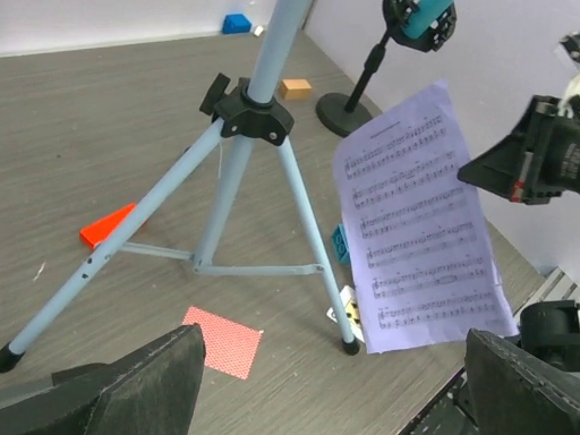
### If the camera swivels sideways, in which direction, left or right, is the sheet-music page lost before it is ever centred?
Left.

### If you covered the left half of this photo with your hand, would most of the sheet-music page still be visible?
Yes.

